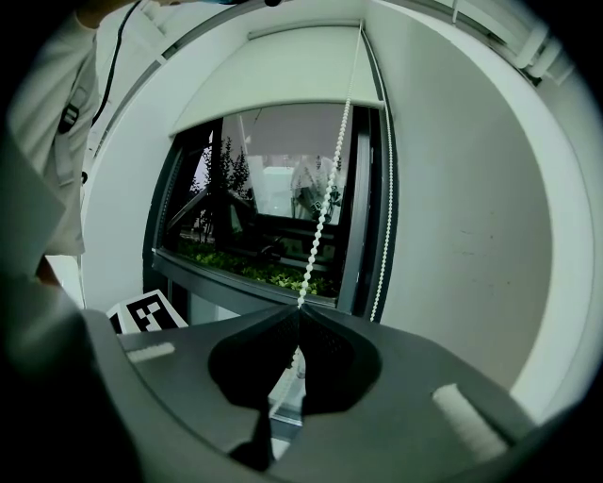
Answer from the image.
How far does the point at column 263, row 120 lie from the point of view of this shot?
It's 19.8in away.
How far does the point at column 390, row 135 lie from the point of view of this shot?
It's 9.5in away.
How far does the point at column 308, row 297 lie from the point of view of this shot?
It's 11.7in away.
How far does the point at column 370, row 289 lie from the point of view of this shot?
It's 9.0in away.
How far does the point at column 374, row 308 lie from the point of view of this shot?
It's 8.8in away.
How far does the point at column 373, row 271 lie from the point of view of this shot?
It's 9.1in away.
